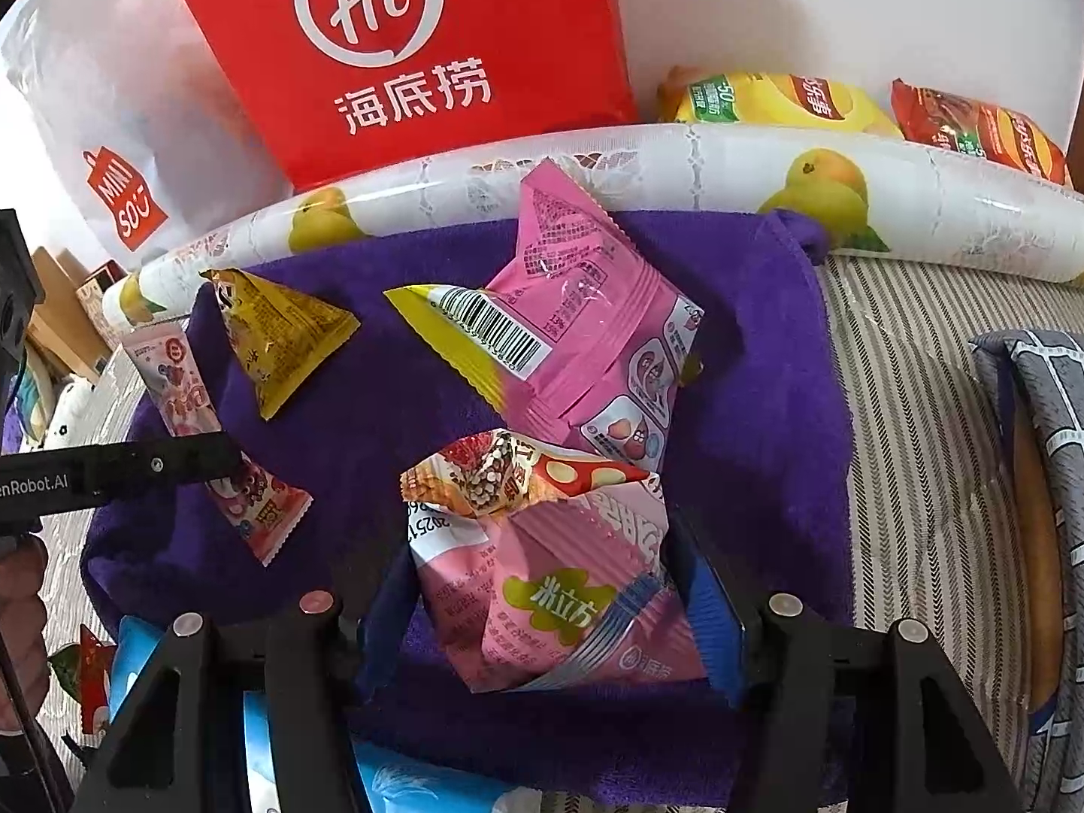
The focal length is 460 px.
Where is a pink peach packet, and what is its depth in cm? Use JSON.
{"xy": [577, 341], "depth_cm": 12.7}
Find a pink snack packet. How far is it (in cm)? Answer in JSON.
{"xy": [535, 545], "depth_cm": 8.3}
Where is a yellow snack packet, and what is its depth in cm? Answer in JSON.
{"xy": [280, 332], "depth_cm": 20.2}
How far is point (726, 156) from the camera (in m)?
0.167
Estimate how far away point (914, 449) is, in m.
0.143
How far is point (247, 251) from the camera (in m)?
0.230
